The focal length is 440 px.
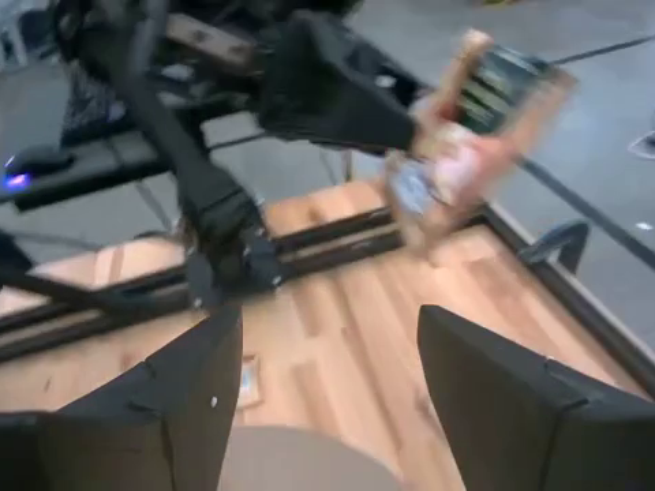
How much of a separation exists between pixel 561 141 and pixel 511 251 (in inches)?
81.95

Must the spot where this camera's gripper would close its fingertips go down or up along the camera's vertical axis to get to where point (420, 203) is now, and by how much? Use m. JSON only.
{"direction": "up", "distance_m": 0.035}

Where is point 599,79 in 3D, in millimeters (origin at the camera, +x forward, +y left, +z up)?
(2834, -1669, 1020)

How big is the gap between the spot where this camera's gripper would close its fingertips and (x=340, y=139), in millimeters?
126

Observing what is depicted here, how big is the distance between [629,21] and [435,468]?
4.170 m

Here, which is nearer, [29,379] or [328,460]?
[328,460]

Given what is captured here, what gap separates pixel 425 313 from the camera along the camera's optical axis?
0.107 m

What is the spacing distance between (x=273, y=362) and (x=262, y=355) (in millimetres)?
17

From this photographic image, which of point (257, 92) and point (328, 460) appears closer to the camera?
point (257, 92)

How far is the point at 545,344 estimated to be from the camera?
0.504 metres

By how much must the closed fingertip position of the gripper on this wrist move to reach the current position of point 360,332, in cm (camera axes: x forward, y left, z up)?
(42.7, -3.7, -8.5)

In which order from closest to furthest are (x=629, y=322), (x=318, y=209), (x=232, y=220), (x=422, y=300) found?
(x=232, y=220) → (x=422, y=300) → (x=318, y=209) → (x=629, y=322)

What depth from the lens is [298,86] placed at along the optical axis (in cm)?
21.9

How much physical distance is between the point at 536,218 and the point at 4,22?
4767mm

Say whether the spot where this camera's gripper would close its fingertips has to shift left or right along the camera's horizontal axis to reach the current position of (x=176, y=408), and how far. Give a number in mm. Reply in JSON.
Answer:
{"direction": "left", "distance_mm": 22}

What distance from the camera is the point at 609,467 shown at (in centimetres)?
5.4

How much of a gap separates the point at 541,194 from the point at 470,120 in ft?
6.934

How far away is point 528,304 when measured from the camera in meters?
0.545

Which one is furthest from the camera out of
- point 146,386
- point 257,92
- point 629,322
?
point 629,322

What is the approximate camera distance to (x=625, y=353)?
1.555ft

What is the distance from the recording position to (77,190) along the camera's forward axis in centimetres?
76.5

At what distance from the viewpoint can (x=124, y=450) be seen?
0.142ft

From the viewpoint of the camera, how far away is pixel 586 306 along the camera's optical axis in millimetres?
520

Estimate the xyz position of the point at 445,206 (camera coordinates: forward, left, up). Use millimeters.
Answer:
(163, -42, 14)

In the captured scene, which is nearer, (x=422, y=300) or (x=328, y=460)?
(x=328, y=460)

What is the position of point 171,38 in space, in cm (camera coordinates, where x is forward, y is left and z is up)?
(19.0, 6.9, 9.2)

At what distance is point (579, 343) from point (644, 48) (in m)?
3.465
